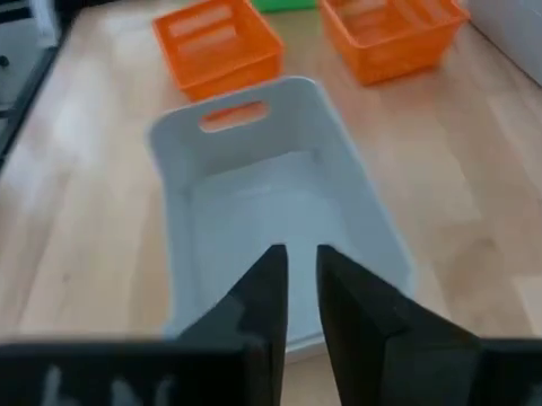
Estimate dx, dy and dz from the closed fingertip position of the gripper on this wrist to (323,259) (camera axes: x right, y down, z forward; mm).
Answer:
(3, -4, -15)

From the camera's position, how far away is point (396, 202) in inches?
11.85

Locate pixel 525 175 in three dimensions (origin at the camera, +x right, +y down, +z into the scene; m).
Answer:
(0.209, -0.023, 0.296)

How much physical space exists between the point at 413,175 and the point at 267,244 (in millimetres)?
140

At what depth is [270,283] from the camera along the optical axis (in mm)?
76

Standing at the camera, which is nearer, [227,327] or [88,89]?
[227,327]

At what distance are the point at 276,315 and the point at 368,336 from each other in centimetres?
1.7

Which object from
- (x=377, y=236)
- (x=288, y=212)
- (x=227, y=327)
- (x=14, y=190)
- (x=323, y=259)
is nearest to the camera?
(x=227, y=327)

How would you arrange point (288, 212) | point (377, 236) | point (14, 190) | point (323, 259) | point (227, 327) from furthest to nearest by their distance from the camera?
point (14, 190), point (288, 212), point (377, 236), point (323, 259), point (227, 327)

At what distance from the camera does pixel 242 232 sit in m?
0.309

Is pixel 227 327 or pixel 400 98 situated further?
pixel 400 98

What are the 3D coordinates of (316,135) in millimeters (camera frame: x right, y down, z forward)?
(41, -59, 324)

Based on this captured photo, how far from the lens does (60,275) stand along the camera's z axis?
1.035 ft

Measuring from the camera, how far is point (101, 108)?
1.457 ft

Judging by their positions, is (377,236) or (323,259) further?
(377,236)

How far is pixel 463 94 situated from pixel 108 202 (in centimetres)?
36.4

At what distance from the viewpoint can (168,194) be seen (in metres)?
0.286

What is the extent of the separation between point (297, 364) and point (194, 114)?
205mm

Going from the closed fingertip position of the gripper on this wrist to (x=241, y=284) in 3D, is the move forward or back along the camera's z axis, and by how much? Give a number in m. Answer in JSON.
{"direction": "back", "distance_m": 0.033}

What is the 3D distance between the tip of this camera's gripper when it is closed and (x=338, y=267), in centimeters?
2.5

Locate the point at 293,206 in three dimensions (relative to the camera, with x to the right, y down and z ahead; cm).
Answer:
(1.9, 0.4, 31.5)

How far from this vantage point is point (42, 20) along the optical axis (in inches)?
21.70

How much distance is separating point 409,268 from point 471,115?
220 mm

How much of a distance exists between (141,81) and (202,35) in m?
0.097

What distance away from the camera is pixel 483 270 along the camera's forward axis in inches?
10.16

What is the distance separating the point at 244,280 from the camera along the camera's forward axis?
0.257 feet

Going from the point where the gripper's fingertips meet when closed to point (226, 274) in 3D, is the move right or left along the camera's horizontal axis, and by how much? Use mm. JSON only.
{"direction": "left", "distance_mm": 46}
